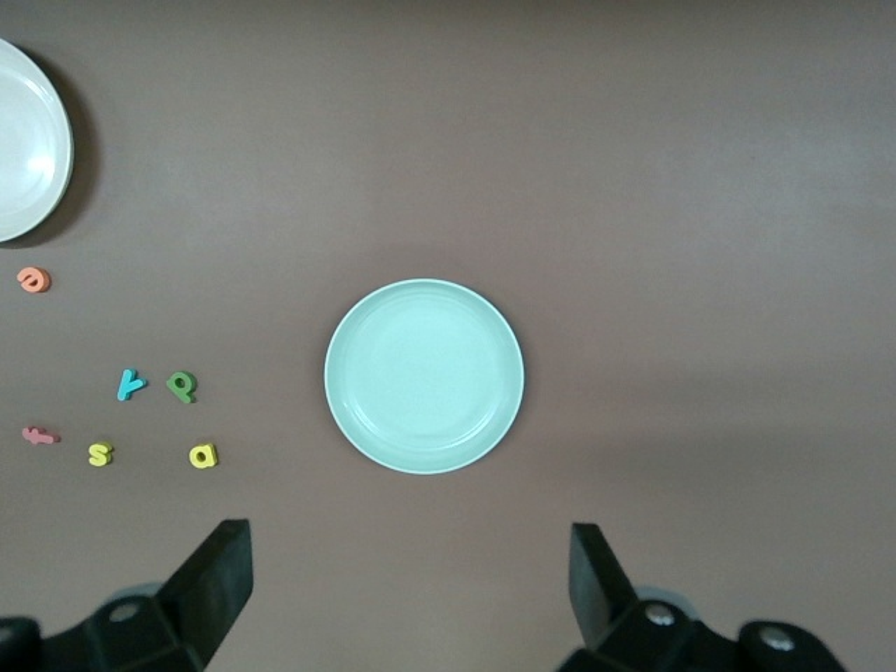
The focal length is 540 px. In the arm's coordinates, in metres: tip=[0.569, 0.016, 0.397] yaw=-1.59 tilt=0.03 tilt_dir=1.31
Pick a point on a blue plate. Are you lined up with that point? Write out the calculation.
Blue plate: at (424, 357)
Going straight down, the gripper lands at: (447, 354)
Offset right in the picture ~ -0.023 m
Offset up in the picture ~ -0.003 m
Picture right, in the arm's axes = (cos(yaw), sin(yaw)) = (cos(-1.59), sin(-1.59)) = (-0.019, -1.000)
Picture up, in the arm's axes = (-sin(yaw), cos(yaw)) = (1.000, -0.019)
Move = offset right * picture right + offset up * picture up = -0.023 * (-0.019, -1.000) + (-0.003) * (1.000, -0.019) = (-0.003, 0.023) m
Goal = tip + move = (0.569, 0.016) + (-0.003, 0.023) = (0.566, 0.039) m
Distance to move = sqrt((-0.003)**2 + 0.023**2) = 0.023 m
Lined up (within 0.02 m)? 0.023 >= 0.02, so no
